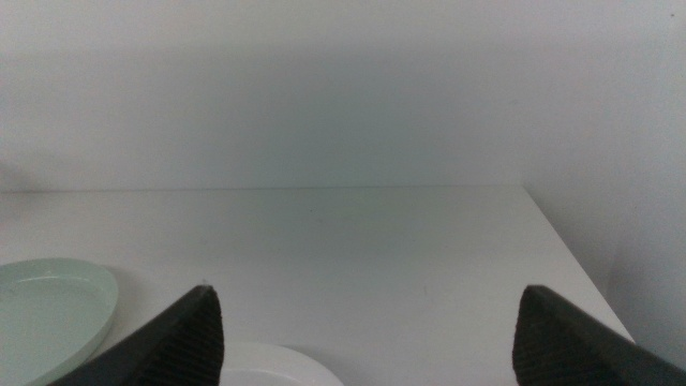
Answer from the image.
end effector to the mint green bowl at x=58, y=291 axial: 11.4 in.
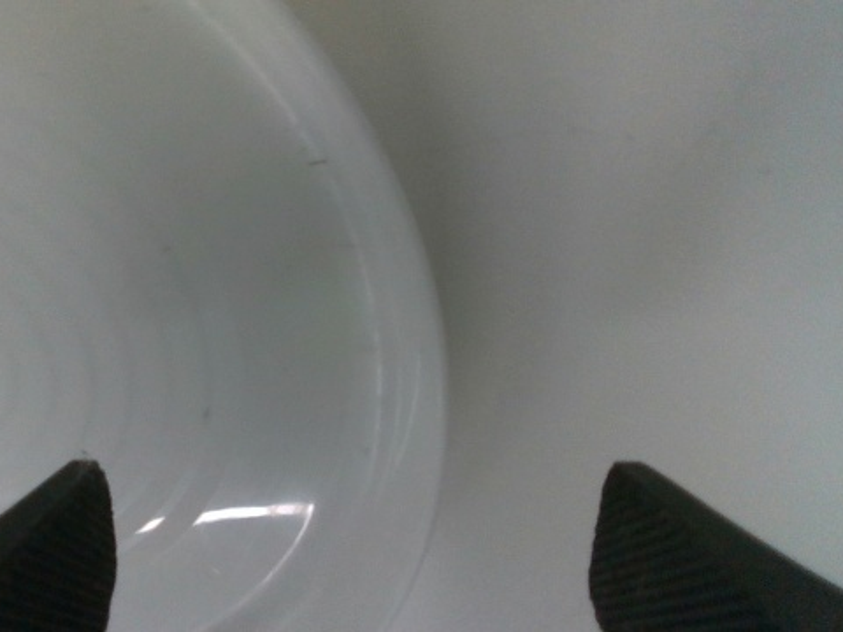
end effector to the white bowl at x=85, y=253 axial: 1.7 in.
